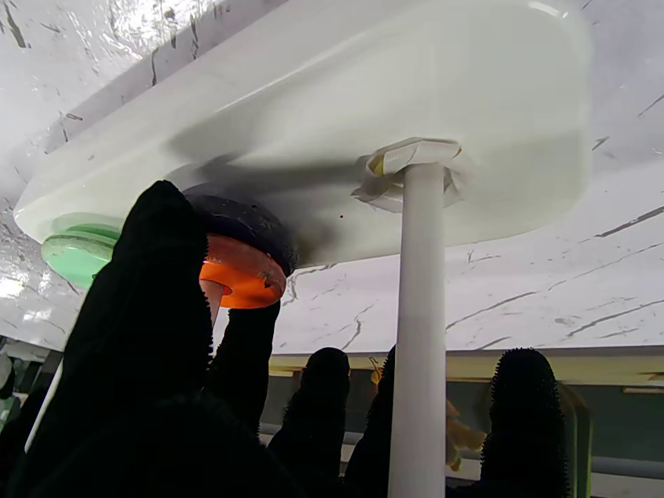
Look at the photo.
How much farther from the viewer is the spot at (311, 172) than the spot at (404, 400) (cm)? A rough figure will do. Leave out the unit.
3
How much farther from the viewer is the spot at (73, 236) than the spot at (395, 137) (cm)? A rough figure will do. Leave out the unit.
5
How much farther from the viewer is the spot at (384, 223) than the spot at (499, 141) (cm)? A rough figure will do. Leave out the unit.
3
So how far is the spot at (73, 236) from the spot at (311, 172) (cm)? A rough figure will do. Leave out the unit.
11
